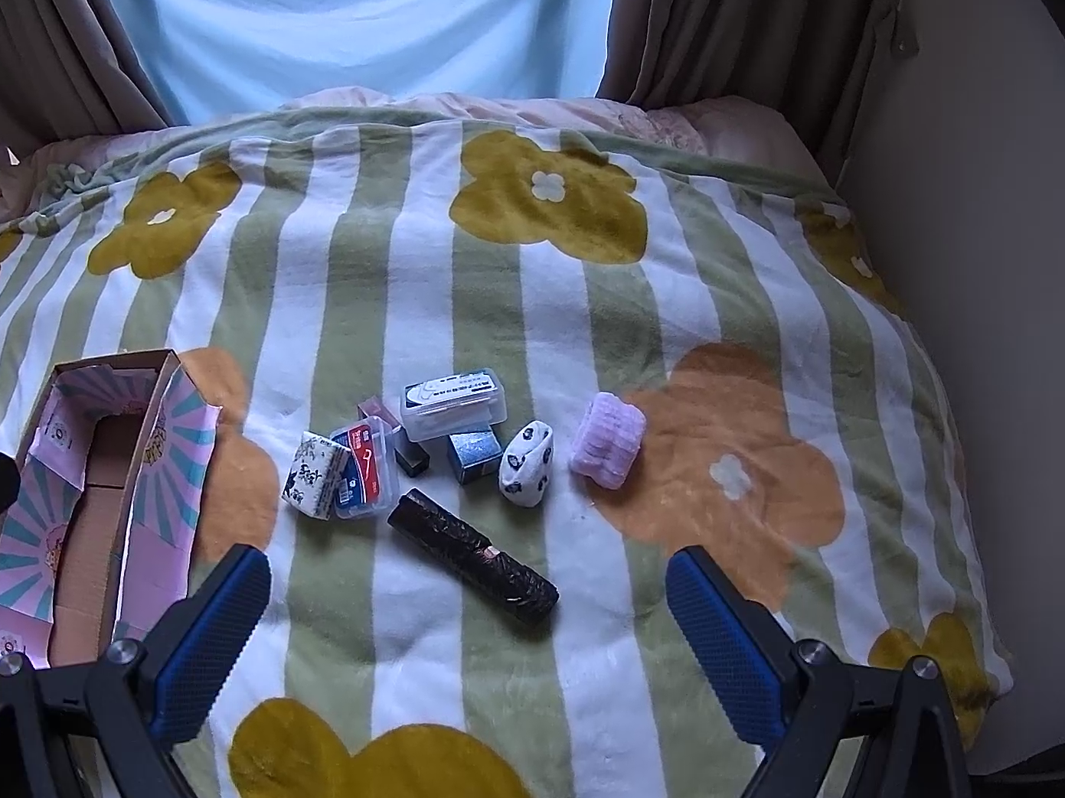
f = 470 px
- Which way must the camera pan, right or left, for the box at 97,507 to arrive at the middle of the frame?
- Left.
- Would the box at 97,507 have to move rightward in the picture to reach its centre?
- Yes.
